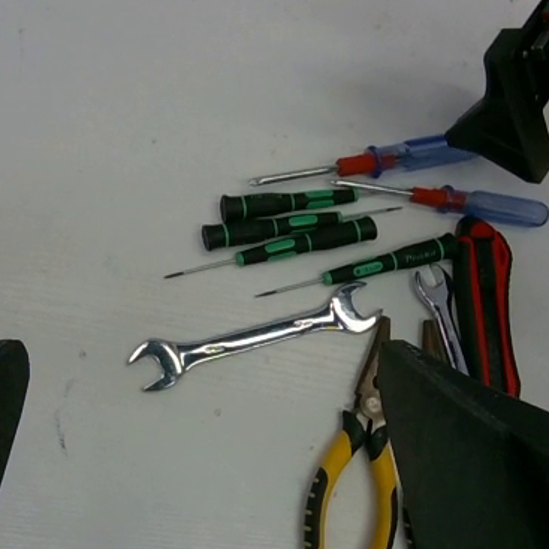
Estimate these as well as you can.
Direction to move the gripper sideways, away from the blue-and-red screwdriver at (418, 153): left.
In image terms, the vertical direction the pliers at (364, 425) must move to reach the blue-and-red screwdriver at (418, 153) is up.
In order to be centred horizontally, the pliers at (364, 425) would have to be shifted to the left.
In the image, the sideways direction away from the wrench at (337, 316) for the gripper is left.
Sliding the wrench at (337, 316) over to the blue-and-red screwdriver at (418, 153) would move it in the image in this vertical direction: up.
